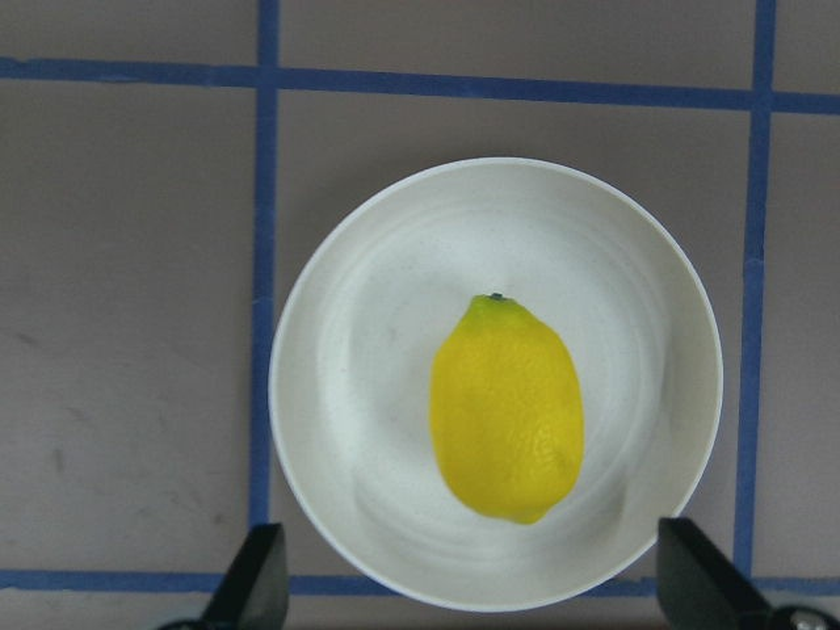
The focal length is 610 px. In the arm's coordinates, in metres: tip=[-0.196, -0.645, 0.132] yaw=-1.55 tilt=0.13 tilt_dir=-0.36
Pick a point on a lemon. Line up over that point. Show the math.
Lemon: pixel (505, 406)
Spot straight below the gripper: (444, 466)
Offset right in the picture ~ 0.023 m
Offset up in the picture ~ 0.025 m
Picture right, in the arm's axes = (cos(yaw), sin(yaw)) = (cos(-1.55), sin(-1.55)) = (0.021, -1.000)
Picture up, in the arm's axes = (-sin(yaw), cos(yaw)) = (1.000, 0.021)
Move = offset right * picture right + offset up * picture up = 0.023 * (0.021, -1.000) + 0.025 * (1.000, 0.021) = (0.025, -0.022) m
Goal = tip + move = (-0.196, -0.645) + (0.025, -0.022) = (-0.171, -0.667) m
Length of the move = sqrt(0.025**2 + (-0.022)**2) = 0.033 m
Lined up already (within 0.02 m)? 0.033 >= 0.02, so no
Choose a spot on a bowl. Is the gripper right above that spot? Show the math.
Bowl: pixel (532, 230)
Spot straight below the gripper: (444, 466)
Offset right in the picture ~ 0.046 m
Offset up in the picture ~ 0.097 m
Picture right, in the arm's axes = (cos(yaw), sin(yaw)) = (cos(-1.55), sin(-1.55)) = (0.021, -1.000)
Picture up, in the arm's axes = (-sin(yaw), cos(yaw)) = (1.000, 0.021)
Move = offset right * picture right + offset up * picture up = 0.046 * (0.021, -1.000) + 0.097 * (1.000, 0.021) = (0.098, -0.044) m
Goal = tip + move = (-0.196, -0.645) + (0.098, -0.044) = (-0.098, -0.689) m
Length of the move = sqrt(0.098**2 + (-0.044)**2) = 0.107 m
Lined up (within 0.02 m)? 0.107 >= 0.02, so no
